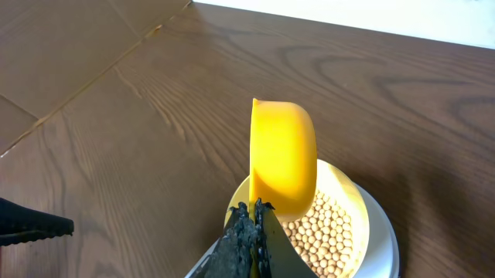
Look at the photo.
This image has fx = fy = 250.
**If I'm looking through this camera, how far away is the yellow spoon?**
109 mm.

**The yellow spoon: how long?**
57 mm.

